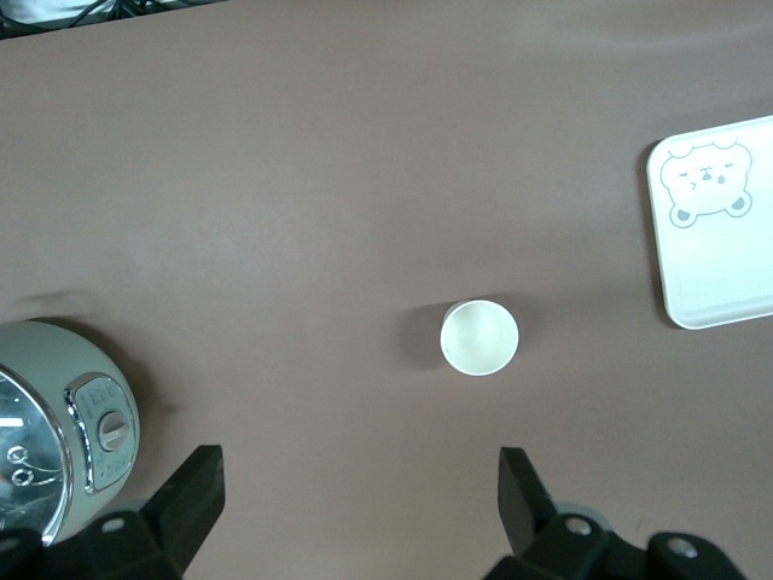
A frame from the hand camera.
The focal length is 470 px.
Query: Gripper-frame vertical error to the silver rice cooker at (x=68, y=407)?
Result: 7.1 cm down.
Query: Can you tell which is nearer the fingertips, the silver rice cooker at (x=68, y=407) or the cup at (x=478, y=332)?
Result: The cup.
